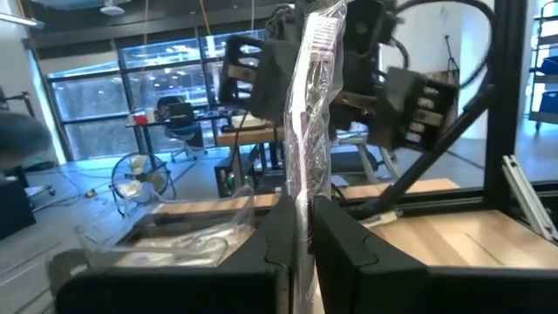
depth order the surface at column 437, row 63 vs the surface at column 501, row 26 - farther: the surface at column 437, row 63
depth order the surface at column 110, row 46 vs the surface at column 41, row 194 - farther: the surface at column 110, row 46
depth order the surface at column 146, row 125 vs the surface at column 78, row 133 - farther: the surface at column 78, row 133
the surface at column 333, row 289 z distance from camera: 7 cm
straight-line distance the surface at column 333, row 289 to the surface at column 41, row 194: 469 cm
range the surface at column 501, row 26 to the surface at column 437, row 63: 412 cm
